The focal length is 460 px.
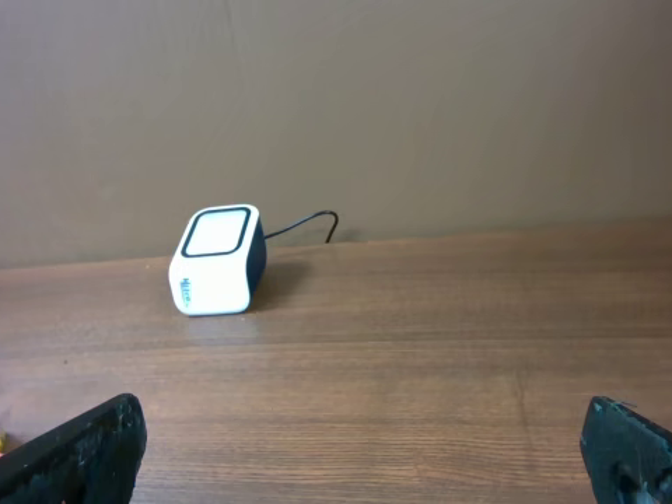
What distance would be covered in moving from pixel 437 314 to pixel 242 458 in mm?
225

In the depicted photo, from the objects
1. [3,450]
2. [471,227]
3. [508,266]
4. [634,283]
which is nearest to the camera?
[3,450]

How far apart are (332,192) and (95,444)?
568mm

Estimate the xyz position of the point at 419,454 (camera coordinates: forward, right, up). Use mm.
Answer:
(305, 57, -138)

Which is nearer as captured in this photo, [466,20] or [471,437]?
[471,437]

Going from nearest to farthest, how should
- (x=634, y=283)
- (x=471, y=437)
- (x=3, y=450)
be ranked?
(x=471, y=437) → (x=3, y=450) → (x=634, y=283)

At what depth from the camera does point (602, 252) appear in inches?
20.02

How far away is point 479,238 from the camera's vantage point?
593mm

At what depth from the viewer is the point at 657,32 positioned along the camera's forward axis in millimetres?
491

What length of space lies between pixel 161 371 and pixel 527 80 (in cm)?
51.8

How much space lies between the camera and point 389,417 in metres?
0.34

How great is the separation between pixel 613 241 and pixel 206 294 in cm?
48.3

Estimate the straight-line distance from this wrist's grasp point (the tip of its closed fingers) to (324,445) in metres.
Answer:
0.25

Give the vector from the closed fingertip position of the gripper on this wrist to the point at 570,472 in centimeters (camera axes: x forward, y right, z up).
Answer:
(17.8, 14.1, -10.3)

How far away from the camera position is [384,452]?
1.019 ft

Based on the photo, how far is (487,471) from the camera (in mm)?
284

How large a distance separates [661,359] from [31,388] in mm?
560

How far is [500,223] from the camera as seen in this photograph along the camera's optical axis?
24.27 inches

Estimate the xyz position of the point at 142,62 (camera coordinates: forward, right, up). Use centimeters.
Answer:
(60.0, -24.9, 24.6)

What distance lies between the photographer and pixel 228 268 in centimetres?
49.5

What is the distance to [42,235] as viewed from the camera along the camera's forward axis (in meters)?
0.74

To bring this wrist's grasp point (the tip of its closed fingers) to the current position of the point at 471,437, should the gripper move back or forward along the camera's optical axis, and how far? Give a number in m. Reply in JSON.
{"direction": "forward", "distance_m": 0.215}

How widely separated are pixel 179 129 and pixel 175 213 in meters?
0.13

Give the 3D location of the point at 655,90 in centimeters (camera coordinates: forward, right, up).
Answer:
(51.6, 38.4, 19.4)

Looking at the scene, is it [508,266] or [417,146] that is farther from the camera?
[417,146]

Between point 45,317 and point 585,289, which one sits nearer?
point 585,289

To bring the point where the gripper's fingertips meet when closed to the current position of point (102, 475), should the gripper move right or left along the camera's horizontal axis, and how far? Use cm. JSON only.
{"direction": "left", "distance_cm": 4.7}
